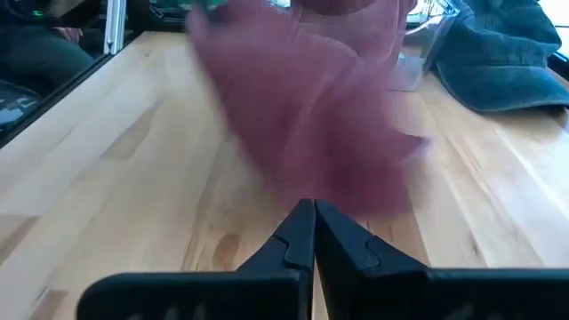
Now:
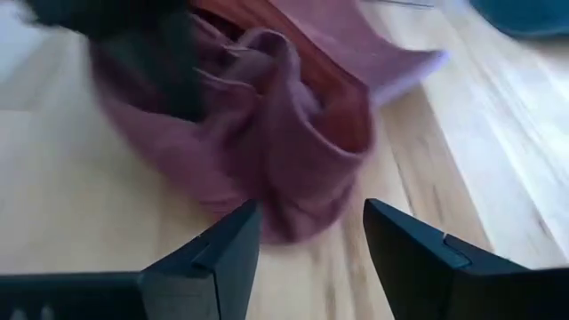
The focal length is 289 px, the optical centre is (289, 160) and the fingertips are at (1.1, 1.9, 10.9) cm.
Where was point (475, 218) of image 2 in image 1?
[419, 241]
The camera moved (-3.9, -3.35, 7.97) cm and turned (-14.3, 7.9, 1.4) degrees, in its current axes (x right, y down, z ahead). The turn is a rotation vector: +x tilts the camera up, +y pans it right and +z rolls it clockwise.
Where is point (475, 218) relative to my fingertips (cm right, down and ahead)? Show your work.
Match in image 1: (419, 241)
Lens distortion: small
Without the rotation = (419, 241) rotated by (14.3, -7.9, -1.4) degrees = (371, 162)
Shift in x = 371 - 475 = -104 px
Pixels from centre = 371 - 289 = 82 px
Depth = (focal length * move right - pixels from centre * move ahead) / shift = (289 * (-3.9) - 82 * 7.97) / (-104) = (-1127.1 - 653.54) / (-104) = -1780.64 / (-104) = 17.1 cm
Right of the camera = (x - centre x) * depth / focal length = (475 - 289) * 17.1 / 289 = 11.0 cm
Down from the camera = (y - centre y) * depth / focal length = (218 - 160) * 17.1 / 289 = 3.4 cm
Offset = (right, down, depth) - fingertips = (11.0, 3.4, 17.1) - (1.1, 1.9, 10.9) = (9.9, 1.5, 6.2) cm
Between the fingers? no
